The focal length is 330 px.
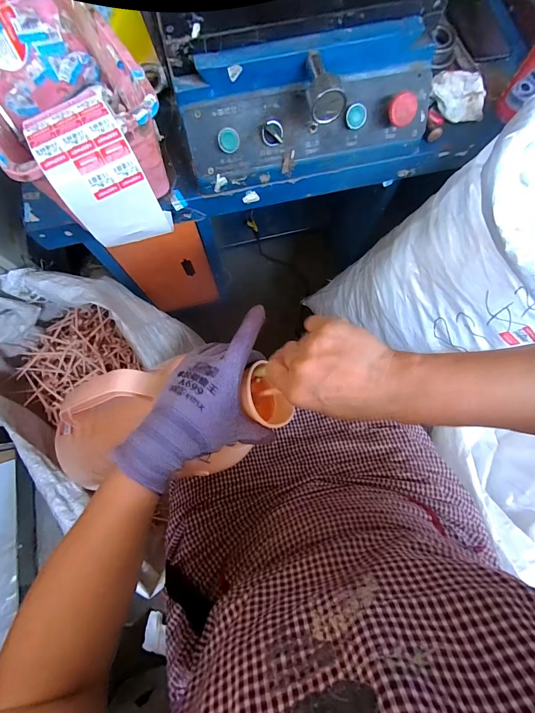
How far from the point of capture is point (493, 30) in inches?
20.45

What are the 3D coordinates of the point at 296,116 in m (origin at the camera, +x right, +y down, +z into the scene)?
(0.036, -0.303, 0.417)

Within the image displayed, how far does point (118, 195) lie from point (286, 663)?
437mm

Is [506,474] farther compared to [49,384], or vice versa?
[49,384]

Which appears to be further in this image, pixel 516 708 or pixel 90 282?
pixel 90 282

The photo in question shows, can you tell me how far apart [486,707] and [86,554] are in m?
0.258

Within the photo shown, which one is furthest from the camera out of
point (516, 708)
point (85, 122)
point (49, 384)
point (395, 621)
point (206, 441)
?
point (49, 384)

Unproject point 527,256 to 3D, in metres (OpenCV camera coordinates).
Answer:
(0.377, -0.145, 0.481)

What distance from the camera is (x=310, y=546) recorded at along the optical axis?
0.350 meters

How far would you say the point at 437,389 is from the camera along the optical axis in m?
0.232

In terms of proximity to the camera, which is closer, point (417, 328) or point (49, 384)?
point (417, 328)

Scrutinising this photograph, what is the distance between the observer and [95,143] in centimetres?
33.0

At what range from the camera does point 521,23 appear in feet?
1.639

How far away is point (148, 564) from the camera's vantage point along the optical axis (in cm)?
61.2

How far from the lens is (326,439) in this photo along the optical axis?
0.514 meters

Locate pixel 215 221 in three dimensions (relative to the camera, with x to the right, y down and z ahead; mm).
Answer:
(-132, -346, 846)

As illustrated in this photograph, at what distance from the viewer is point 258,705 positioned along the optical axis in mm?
184

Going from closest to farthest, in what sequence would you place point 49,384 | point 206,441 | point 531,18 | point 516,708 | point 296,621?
point 516,708 → point 296,621 → point 206,441 → point 531,18 → point 49,384

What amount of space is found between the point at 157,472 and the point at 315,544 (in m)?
0.193

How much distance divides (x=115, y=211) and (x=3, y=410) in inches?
17.12

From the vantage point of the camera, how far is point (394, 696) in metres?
0.158

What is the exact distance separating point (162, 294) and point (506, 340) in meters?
0.662

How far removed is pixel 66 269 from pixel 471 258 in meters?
0.778
